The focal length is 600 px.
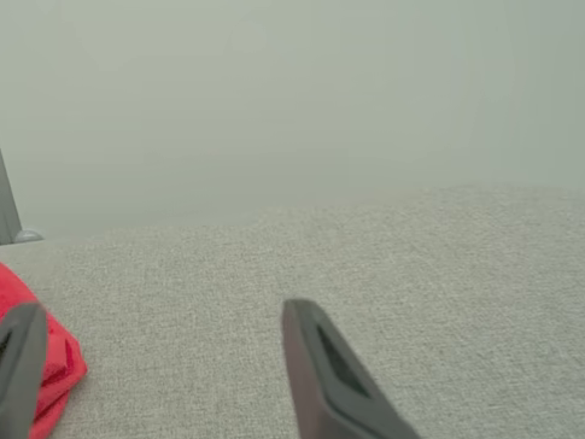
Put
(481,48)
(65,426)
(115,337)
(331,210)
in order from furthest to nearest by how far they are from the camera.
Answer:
1. (481,48)
2. (331,210)
3. (115,337)
4. (65,426)

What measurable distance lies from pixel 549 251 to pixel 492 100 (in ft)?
1.526

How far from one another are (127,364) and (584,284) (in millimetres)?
256

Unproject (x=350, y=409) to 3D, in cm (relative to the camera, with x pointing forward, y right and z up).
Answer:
(8.4, 0.8, -2.6)

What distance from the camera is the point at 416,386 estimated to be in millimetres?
286

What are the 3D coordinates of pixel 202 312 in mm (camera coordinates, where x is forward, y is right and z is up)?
(333, -50, -53)

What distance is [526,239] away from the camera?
42.3 cm

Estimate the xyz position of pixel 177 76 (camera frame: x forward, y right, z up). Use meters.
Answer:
(0.710, -0.135, 0.169)

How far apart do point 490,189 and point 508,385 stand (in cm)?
24.2

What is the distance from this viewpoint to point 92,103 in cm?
69.5

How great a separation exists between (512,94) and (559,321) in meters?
0.556

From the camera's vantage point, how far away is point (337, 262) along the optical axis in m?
0.389

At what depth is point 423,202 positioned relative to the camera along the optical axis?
0.483m

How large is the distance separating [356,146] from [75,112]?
357 mm

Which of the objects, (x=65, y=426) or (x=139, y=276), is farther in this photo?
(x=139, y=276)

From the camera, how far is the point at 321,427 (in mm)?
86

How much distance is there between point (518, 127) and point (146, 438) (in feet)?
2.398

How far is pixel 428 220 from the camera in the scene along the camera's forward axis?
0.448 meters

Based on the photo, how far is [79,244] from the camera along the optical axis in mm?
426

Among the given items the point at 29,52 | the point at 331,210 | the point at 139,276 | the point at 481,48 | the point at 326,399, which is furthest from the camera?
the point at 481,48

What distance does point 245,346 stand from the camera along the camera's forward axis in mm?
307

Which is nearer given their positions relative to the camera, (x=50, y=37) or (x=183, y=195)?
(x=50, y=37)
